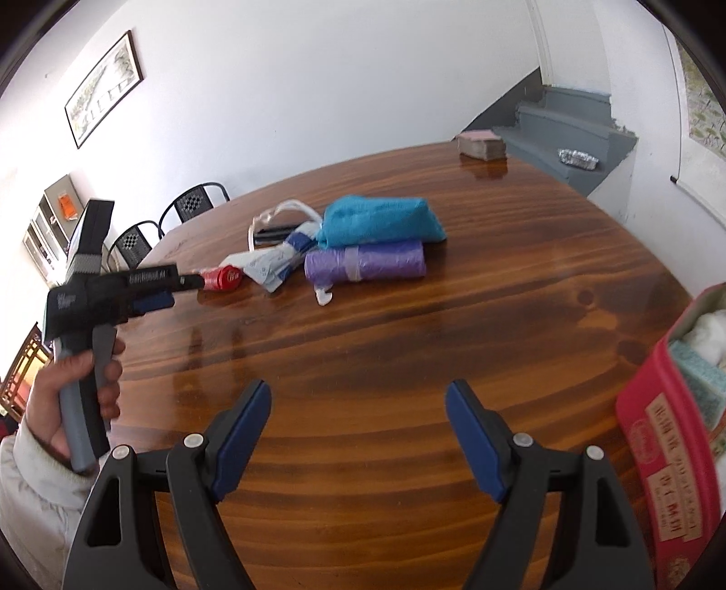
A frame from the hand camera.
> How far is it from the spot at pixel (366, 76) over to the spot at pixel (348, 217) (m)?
Straight line: 1.721 m.
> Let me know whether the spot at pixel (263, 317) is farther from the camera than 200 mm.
Yes.
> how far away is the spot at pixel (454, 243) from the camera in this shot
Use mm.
268 mm or so.
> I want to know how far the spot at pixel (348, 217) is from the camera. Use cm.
It's about 23.2 cm away.
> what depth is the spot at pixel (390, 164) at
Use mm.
Around 536 mm.
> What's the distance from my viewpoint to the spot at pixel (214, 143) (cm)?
The depth is 155.7 cm.
